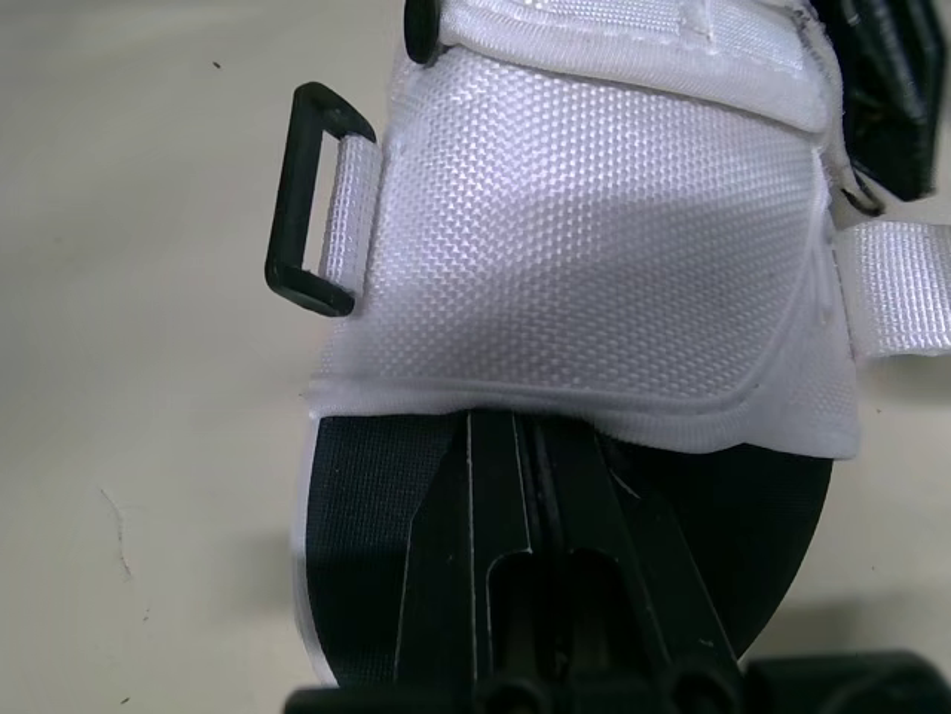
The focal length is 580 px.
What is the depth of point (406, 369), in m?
0.083
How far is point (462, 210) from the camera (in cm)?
8.3
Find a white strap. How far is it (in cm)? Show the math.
Pixel: (893, 264)
Edges: (893, 223), (893, 354)
Size in pixels = 354 - 223 = 131 px
Actual size ≈ 2.3 cm
Depth = focal length × actual size / size in pixels = 580 × 2.3 / 131 = 10.2 cm
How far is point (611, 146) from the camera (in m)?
0.082
